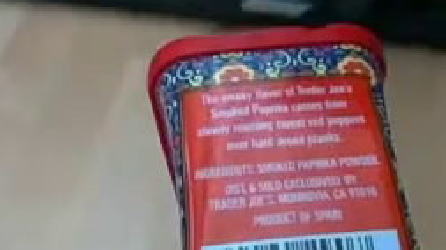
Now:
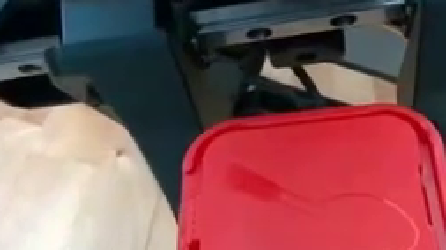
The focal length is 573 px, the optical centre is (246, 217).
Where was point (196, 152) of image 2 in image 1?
moved
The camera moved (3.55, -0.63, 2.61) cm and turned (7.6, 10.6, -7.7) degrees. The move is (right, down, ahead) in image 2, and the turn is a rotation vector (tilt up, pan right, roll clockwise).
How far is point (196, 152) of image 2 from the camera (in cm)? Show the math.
Match in image 1: it moved, so can't triangulate
Estimated depth ~ 10.6 cm
